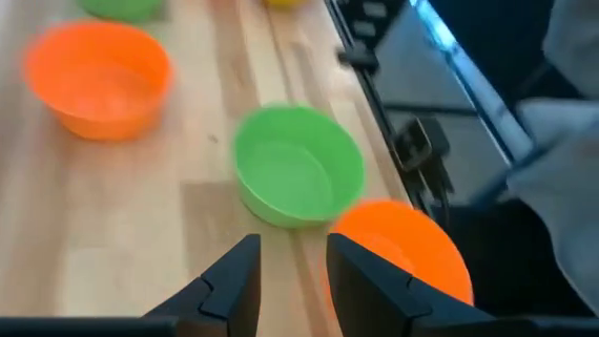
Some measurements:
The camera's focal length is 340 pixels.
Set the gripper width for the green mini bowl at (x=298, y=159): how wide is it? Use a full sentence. The breadth of the green mini bowl at (x=298, y=159) is about 0.115 m.
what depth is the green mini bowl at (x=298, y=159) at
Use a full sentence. The camera sees the green mini bowl at (x=298, y=159) at a depth of 0.348 m.
